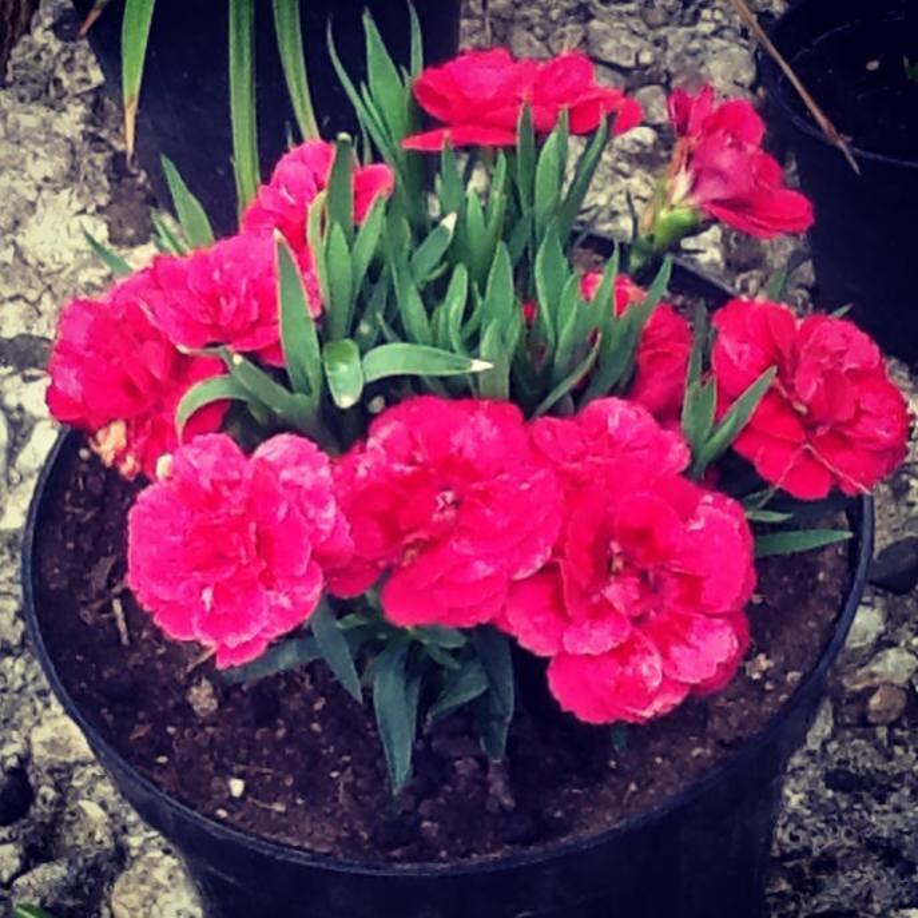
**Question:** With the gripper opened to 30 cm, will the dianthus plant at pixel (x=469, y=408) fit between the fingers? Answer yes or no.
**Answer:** Yes

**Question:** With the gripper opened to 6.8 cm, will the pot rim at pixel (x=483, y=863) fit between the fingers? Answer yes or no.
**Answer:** No

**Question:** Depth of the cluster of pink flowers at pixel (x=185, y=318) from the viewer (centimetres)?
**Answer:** 46.1 cm

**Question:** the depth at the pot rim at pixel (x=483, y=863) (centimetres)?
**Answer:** 50.1 cm

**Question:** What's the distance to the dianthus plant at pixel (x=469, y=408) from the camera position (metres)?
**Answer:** 0.455 m

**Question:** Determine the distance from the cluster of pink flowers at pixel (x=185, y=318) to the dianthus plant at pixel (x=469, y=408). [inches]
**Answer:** 2.2 in

